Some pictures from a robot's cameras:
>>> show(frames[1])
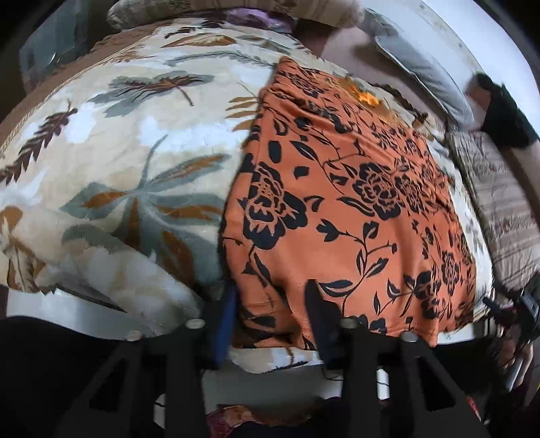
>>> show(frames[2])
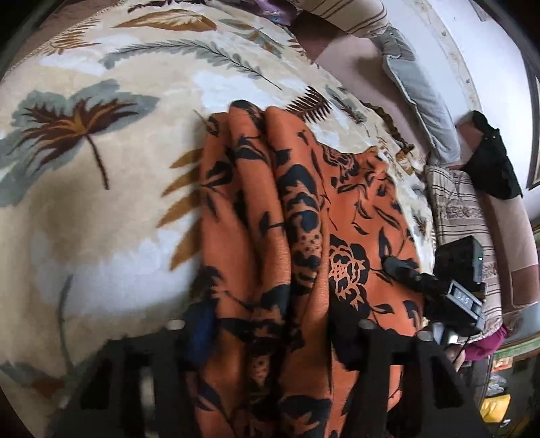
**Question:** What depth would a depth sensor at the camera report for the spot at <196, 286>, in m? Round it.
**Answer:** About 0.11 metres.

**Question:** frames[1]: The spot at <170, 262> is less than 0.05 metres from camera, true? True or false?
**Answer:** false

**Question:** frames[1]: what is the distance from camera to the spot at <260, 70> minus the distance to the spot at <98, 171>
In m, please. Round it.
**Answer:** by 0.17 metres

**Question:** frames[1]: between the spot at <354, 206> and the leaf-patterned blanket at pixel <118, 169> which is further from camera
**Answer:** The spot at <354, 206> is further away.

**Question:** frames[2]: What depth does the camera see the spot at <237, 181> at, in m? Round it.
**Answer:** That's 0.12 metres.

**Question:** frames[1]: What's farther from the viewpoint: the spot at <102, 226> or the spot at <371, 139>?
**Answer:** The spot at <371, 139> is the more distant one.

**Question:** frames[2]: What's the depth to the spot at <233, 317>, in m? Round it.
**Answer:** Estimated at 0.09 metres.

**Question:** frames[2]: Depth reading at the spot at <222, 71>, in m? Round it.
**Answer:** Roughly 0.19 metres from the viewpoint.

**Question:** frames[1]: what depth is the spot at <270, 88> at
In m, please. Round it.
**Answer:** Maybe 0.23 metres.

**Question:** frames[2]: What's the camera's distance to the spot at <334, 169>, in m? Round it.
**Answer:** Estimated at 0.18 metres.

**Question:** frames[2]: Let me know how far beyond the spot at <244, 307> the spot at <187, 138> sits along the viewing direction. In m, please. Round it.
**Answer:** Roughly 0.04 metres farther from the camera.

